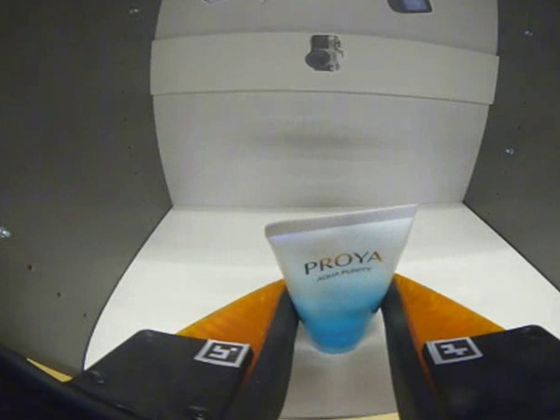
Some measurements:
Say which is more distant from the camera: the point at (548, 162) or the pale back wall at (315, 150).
the pale back wall at (315, 150)
